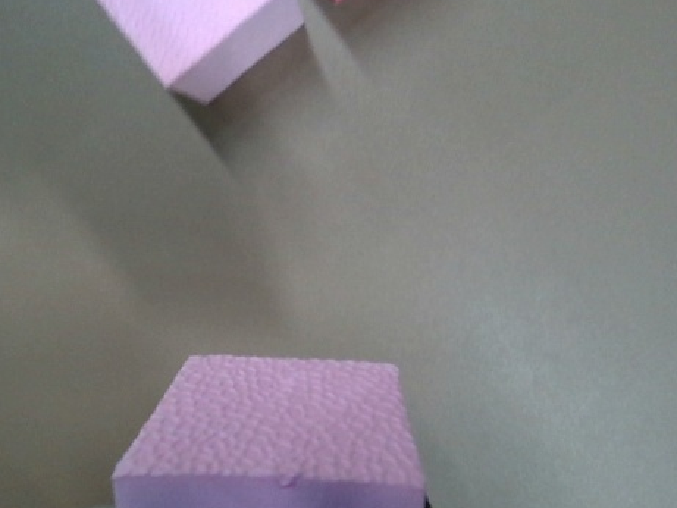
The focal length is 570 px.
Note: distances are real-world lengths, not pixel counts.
direct distance the spot at pixel column 226, row 477–the spot at pixel column 250, row 223: 181 mm
range to the pink block at column 273, row 491: 111 mm
distance from the pink block at column 273, row 491 to the spot at pixel column 420, row 151: 197 mm
depth reading for the spot at pixel column 420, row 151: 275 mm
camera distance the spot at pixel column 335, row 46 minus the spot at pixel column 226, row 477: 157 mm
Distance (the spot at pixel column 563, row 400, the spot at pixel column 335, row 46): 211 mm
the spot at pixel column 250, row 223 z-depth: 281 mm
sensor-to-spot at pixel column 563, row 400 distance: 295 mm
